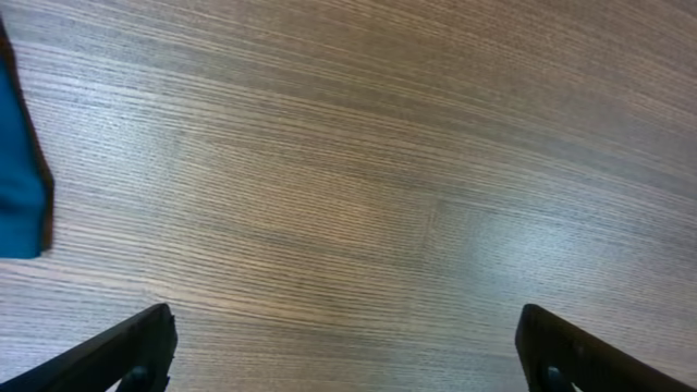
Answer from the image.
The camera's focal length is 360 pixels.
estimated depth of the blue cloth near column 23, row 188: 17.8 cm.
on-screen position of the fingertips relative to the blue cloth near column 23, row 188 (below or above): Below.
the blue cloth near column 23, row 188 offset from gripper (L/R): 16.5 cm to the left.
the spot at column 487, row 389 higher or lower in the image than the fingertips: Lower.
